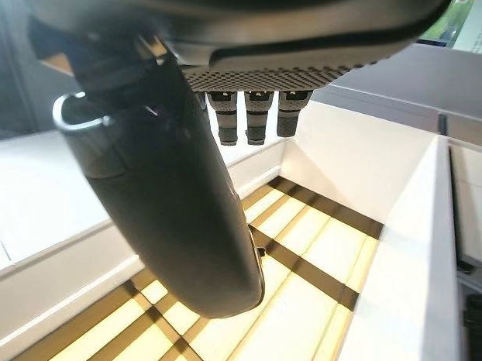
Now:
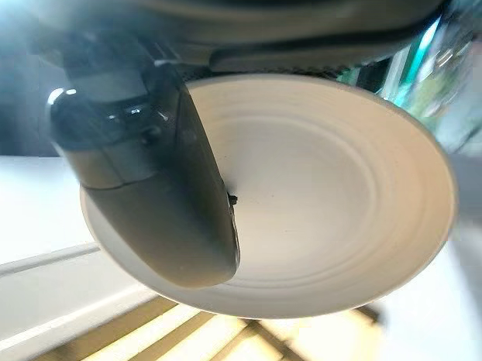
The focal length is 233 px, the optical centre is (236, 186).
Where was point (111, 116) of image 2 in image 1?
moved
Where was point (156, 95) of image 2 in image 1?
on the gripper
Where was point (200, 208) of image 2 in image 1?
on the gripper
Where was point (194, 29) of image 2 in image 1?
on the gripper
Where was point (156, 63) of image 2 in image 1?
on the gripper
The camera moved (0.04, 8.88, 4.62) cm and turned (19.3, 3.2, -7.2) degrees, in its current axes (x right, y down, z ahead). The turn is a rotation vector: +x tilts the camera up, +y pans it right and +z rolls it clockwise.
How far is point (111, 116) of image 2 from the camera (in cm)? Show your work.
Match in image 1: it moved, so can't triangulate
Depth by eye ≈ 4.8 cm
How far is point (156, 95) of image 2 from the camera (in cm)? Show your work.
Match in image 1: it moves with the camera, so can't triangulate
Depth by eye ≈ 5.2 cm
